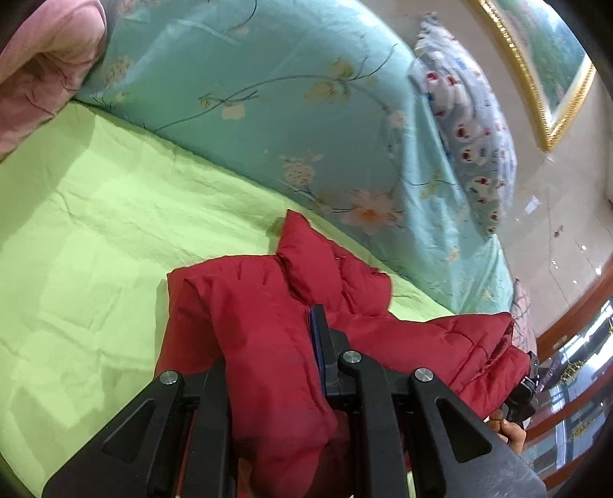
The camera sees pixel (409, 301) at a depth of twenty-two inches.
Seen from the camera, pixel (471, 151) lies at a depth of fourteen inches.
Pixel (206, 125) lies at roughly eleven inches from the camera.
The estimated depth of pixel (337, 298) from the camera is fourteen inches.
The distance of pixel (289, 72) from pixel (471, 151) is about fifteen inches.
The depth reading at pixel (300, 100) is eleven inches.
